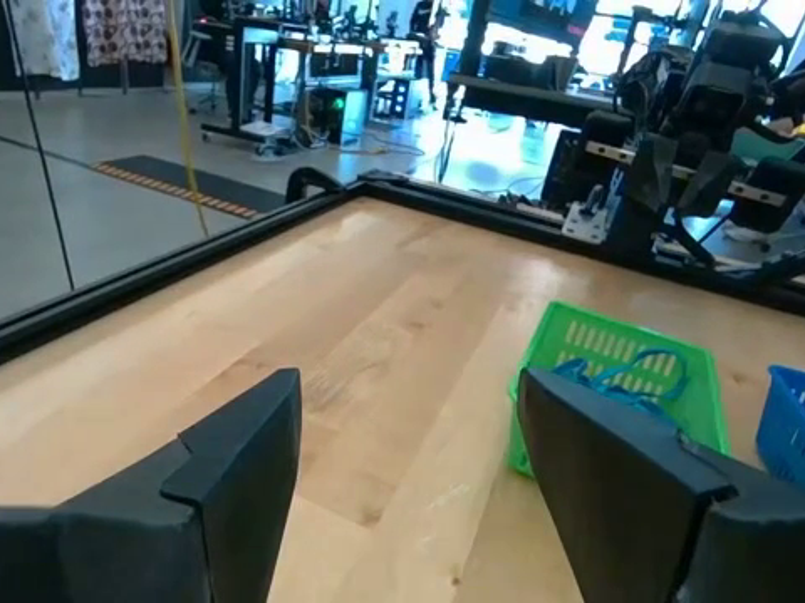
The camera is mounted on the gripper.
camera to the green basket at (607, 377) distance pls roughly 391 mm
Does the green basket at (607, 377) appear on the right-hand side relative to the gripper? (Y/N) Y
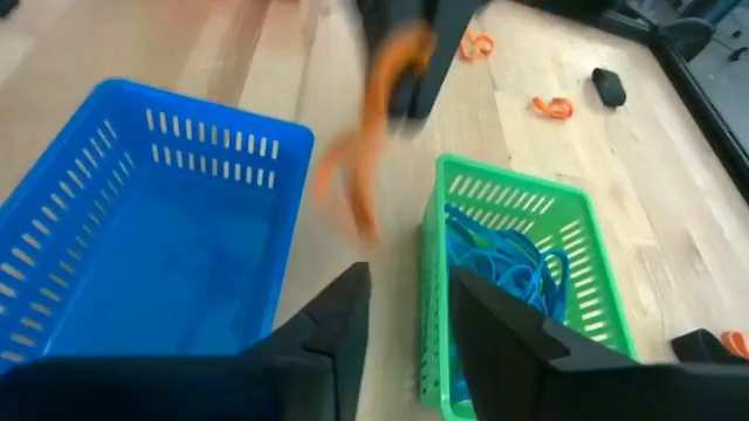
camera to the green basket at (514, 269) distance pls roughly 228 mm
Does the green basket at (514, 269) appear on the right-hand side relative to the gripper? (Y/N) Y
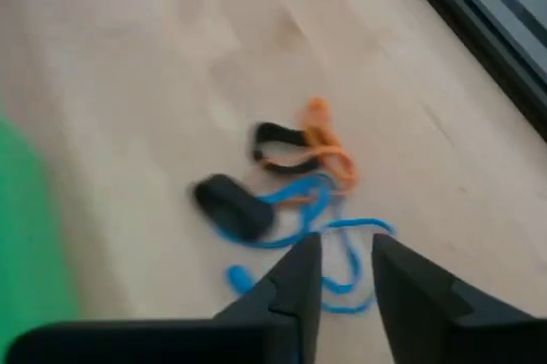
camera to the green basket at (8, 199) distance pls roughly 167 mm
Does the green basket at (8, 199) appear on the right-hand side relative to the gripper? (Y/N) N
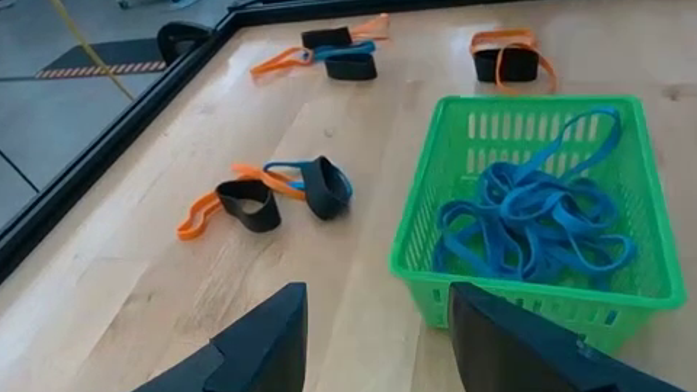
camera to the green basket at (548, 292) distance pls roughly 182 mm
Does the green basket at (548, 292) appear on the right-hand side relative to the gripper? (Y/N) Y
